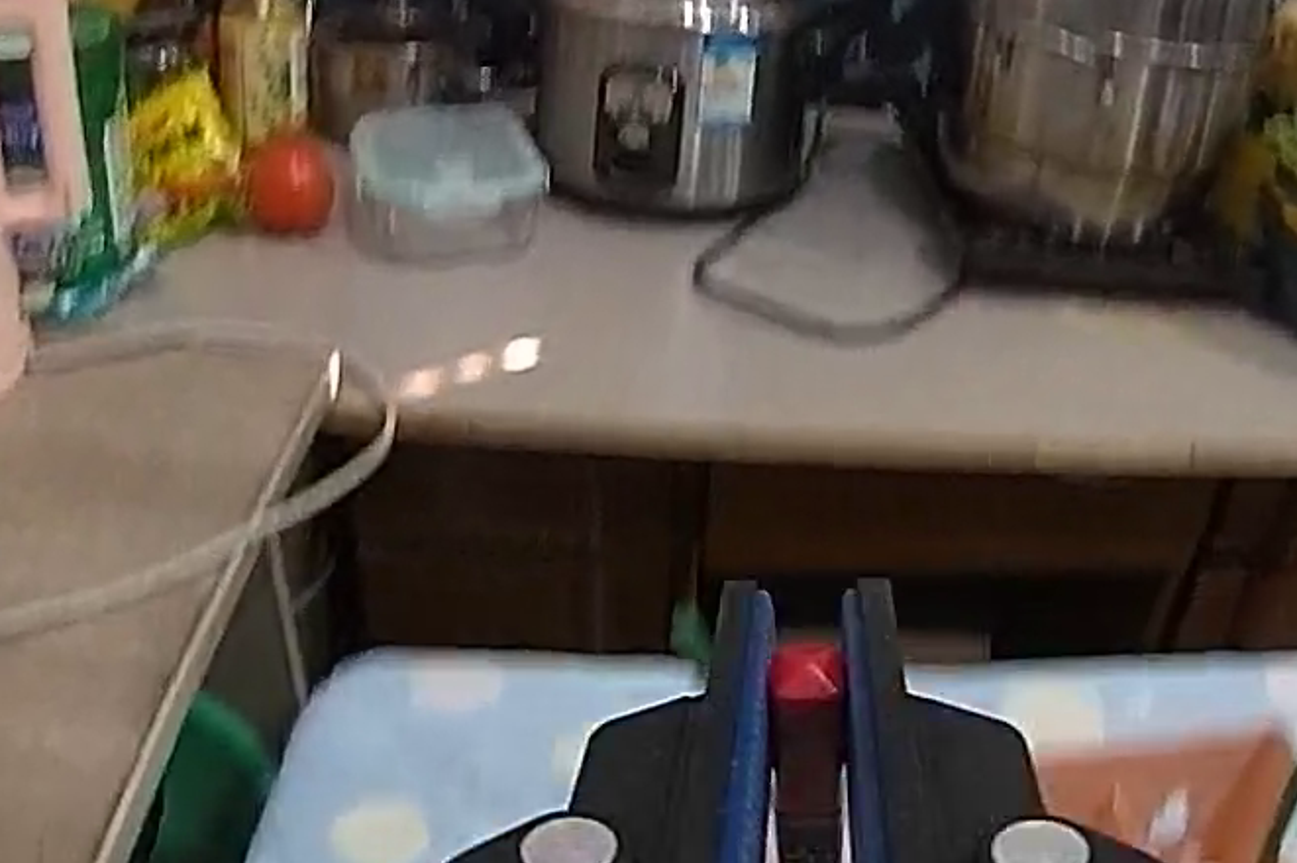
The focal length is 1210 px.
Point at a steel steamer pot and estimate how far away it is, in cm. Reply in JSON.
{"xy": [1109, 50], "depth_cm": 89.2}
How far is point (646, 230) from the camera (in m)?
1.00
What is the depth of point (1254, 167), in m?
1.00
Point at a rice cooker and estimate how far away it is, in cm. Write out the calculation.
Location: (677, 89)
Edges: (542, 38), (801, 67)
Size in pixels = √((801 - 542)² + (67 - 38)²) = 261 px
Real size ≈ 21.9 cm
Distance = focal length × real size / size in pixels = 1210 × 21.9 / 261 = 101.5 cm
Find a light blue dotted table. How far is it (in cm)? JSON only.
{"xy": [452, 756], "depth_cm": 52.4}
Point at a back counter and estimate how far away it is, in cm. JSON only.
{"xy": [1001, 383], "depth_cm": 83.8}
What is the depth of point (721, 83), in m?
0.97
